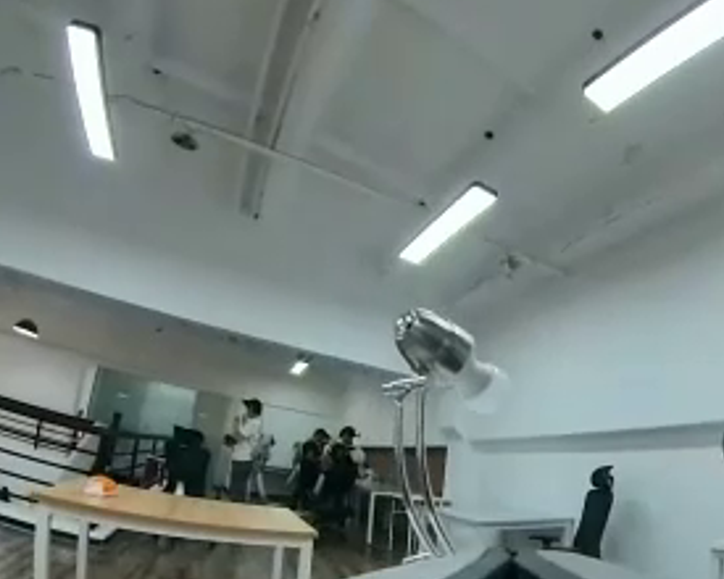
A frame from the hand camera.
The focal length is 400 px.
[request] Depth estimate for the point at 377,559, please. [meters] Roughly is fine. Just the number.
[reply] 3.73
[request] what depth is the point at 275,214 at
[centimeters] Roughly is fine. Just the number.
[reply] 426
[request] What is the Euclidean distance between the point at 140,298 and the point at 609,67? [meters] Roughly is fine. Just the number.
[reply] 3.90
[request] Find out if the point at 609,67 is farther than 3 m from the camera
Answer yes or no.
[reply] no
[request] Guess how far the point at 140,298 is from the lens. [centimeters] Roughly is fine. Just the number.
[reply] 367
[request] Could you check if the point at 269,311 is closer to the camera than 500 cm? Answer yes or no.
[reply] yes
